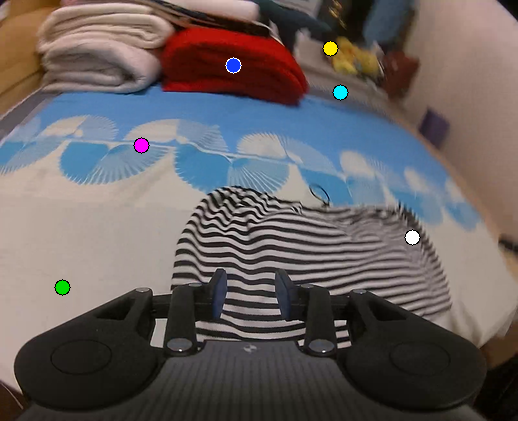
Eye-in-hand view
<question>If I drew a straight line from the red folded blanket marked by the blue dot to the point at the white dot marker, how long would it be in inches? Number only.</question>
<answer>30.3</answer>
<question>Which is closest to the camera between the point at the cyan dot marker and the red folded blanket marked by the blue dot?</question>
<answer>red folded blanket marked by the blue dot</answer>
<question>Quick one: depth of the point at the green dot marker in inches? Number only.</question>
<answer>9.7</answer>
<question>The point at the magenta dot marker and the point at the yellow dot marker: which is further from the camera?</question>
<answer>point at the yellow dot marker</answer>
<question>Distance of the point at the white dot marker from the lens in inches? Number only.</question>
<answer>16.2</answer>
